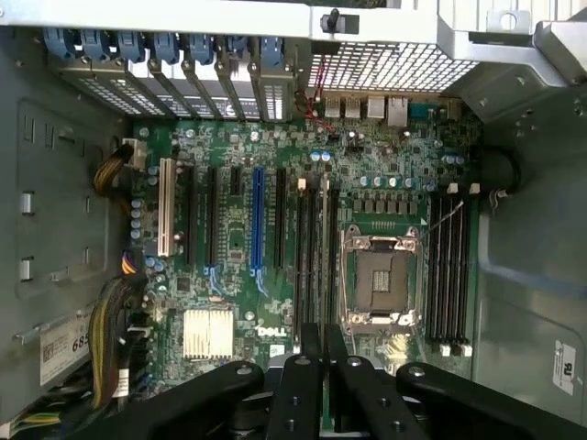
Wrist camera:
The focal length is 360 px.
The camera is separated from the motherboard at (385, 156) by three hundred thirty-three millimetres.
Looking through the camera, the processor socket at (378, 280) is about three hundred thirty-six millimetres away.
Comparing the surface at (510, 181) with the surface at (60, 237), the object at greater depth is the surface at (510, 181).
